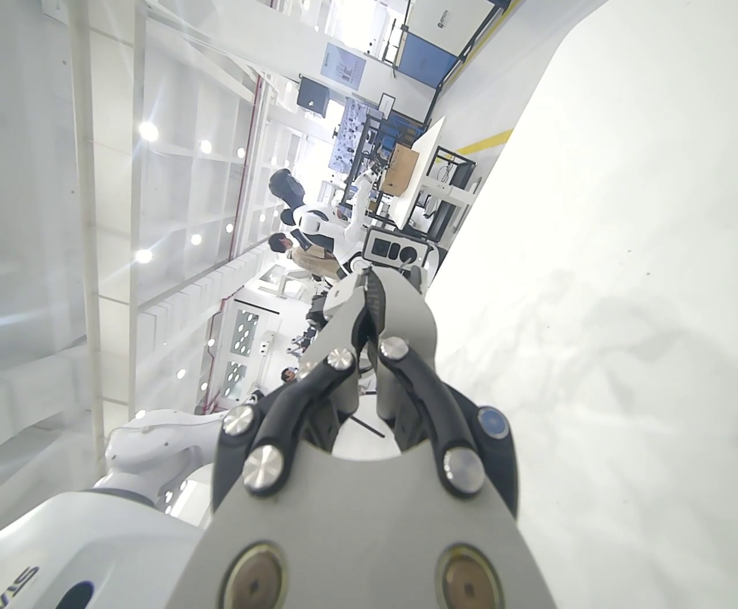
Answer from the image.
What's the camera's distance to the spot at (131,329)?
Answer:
379.5 centimeters
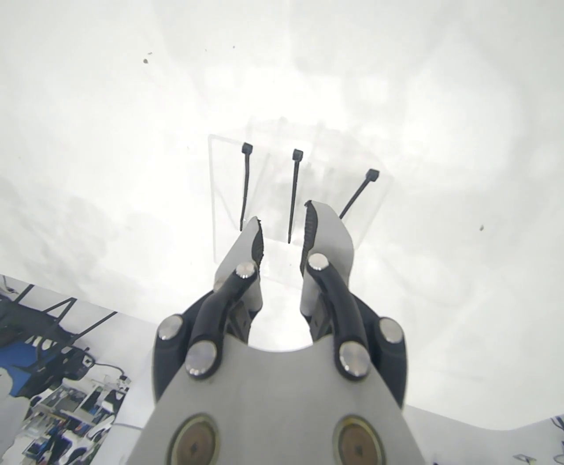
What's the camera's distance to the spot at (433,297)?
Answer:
17.6 centimeters
